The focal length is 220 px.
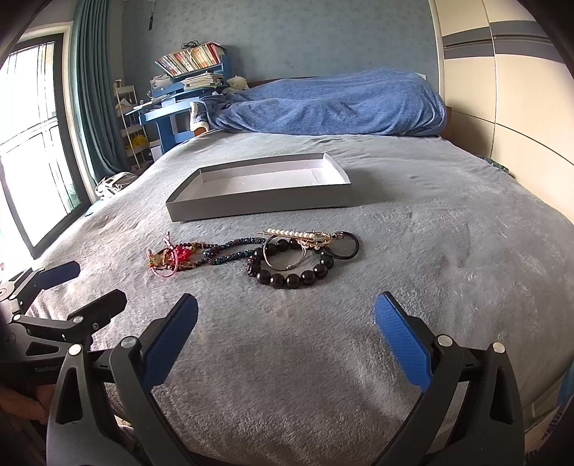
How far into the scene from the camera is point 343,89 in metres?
1.010

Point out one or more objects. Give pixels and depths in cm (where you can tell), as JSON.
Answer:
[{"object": "empty grey shallow box", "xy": [258, 206], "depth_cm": 32.2}, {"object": "dark bead bracelet", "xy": [292, 277]}, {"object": "window", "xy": [29, 136]}, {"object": "rumpled blue blanket", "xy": [334, 102], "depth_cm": 96.3}, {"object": "silver ring bangle", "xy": [283, 256]}, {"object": "pearl hair clip", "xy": [292, 234], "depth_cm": 24.5}]

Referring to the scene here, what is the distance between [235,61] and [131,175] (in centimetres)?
130.8

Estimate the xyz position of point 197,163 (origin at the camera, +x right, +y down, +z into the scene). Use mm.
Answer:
(-277, -230, 644)

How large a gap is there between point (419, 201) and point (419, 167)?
0.235m

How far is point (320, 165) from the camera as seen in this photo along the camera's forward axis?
47.1 cm

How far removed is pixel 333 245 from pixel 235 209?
155 mm

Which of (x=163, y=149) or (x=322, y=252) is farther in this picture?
(x=163, y=149)

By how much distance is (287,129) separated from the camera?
1023 millimetres

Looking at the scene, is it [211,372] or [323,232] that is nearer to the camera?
[211,372]

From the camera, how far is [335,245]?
0.253 m

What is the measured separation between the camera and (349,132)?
3.128ft

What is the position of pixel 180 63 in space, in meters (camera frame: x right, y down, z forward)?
(-0.877, -1.460, 1.294)

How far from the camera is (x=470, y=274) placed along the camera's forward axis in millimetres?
177

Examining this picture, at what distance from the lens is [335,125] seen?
0.962 meters

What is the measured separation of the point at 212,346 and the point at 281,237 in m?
0.161

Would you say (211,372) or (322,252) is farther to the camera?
(322,252)

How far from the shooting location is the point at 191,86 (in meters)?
1.141
